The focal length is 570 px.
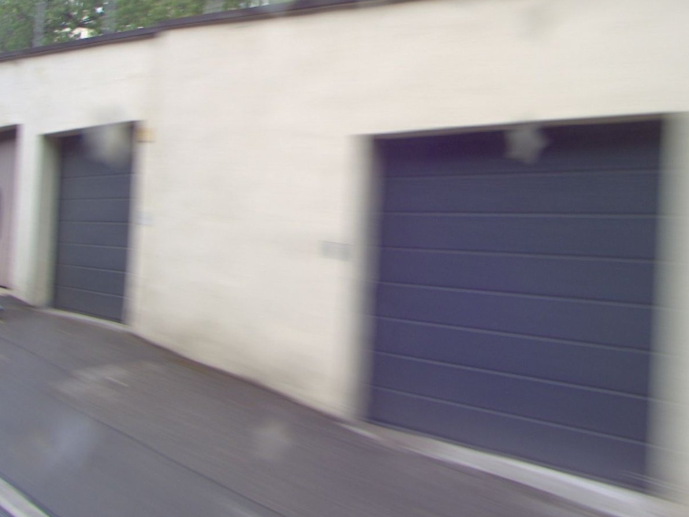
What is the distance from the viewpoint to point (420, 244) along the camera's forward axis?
444 cm

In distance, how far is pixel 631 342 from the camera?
11.5ft

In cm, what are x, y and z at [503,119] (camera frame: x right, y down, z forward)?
(110, -92, 386)

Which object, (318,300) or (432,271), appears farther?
(318,300)

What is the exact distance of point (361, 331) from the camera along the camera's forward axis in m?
4.70

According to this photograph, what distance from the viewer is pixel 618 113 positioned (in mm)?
3425

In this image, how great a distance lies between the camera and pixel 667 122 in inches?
131

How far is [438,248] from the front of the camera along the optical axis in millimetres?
4330

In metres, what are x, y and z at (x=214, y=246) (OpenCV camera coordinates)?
(-1.23, -0.11, 5.55)

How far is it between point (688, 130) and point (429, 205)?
1.84 metres

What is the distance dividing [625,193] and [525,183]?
0.66 meters

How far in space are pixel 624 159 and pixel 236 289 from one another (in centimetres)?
344

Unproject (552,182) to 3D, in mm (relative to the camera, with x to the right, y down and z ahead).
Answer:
(1421, -500, 3794)

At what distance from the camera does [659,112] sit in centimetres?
328

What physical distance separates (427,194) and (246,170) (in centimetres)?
183

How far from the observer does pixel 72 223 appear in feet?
25.9

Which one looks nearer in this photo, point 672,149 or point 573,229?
point 672,149

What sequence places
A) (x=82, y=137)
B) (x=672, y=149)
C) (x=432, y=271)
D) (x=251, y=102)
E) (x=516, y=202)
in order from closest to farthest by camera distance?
(x=672, y=149)
(x=516, y=202)
(x=432, y=271)
(x=251, y=102)
(x=82, y=137)

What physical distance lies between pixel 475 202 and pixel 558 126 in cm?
76

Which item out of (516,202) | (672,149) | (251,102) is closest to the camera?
(672,149)

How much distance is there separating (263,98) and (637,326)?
356cm

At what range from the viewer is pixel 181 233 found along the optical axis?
19.2 ft

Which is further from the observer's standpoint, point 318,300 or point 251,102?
point 251,102
